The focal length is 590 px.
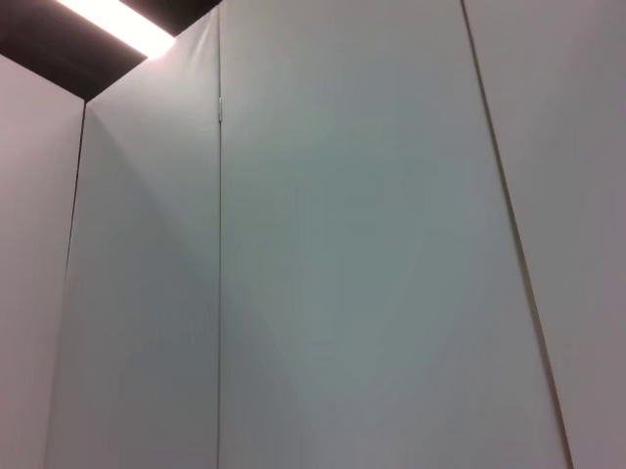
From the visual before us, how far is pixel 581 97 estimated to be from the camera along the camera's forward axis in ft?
1.756

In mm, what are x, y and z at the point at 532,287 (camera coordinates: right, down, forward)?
(184, 45, 514)

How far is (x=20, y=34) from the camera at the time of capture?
3165mm

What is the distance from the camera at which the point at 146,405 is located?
0.799m

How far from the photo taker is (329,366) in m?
0.623

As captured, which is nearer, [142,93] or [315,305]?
[315,305]

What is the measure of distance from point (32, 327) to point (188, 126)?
412 mm

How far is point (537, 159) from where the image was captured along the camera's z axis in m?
0.544

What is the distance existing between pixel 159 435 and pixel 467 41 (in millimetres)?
601

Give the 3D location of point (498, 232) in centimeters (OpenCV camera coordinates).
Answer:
(16.5, -0.4, 54.8)

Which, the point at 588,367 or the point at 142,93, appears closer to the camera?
the point at 588,367

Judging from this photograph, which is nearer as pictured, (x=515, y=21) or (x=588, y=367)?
(x=588, y=367)

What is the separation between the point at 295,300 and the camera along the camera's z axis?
0.679 meters

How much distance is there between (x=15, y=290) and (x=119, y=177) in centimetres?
24.5

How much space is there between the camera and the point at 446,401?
53.3cm

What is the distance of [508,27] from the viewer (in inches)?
23.75

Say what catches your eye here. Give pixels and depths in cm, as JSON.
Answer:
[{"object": "ceiling light strip", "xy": [122, 23], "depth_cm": 282.1}]

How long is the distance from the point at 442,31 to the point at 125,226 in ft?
1.898
